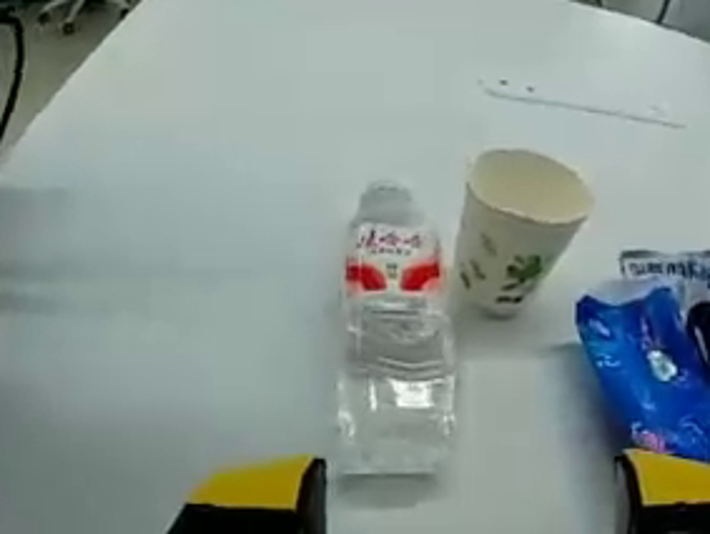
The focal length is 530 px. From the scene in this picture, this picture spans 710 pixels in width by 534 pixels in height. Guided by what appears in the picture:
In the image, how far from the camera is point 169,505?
210mm

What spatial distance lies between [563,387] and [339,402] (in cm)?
13.0

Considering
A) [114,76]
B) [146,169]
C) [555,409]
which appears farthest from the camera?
[114,76]

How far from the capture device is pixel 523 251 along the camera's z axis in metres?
0.266

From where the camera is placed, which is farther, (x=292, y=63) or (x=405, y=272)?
(x=292, y=63)

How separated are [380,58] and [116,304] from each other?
1.366 ft

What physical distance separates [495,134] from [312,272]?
256mm

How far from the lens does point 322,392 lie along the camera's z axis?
26.3cm

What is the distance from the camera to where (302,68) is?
1.720ft

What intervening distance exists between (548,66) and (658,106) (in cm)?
16.7

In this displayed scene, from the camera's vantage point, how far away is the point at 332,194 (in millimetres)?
379

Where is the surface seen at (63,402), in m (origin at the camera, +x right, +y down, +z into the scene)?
(-0.152, 0.069, 0.236)

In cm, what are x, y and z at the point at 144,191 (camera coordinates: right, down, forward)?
(-15.3, -5.0, 35.6)

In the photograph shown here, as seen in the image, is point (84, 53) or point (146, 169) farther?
point (84, 53)

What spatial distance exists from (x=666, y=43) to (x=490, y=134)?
764 mm

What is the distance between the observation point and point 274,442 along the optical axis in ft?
0.786

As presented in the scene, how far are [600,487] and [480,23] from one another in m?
0.702

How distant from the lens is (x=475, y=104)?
521mm

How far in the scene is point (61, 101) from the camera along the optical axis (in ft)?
1.417

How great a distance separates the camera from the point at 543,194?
0.950ft

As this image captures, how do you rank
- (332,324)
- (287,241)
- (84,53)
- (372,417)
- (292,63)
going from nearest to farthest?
(372,417) < (332,324) < (287,241) < (292,63) < (84,53)

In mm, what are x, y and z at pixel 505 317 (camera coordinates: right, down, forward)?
(90, 31, 311)

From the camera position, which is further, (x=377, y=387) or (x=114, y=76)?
(x=114, y=76)
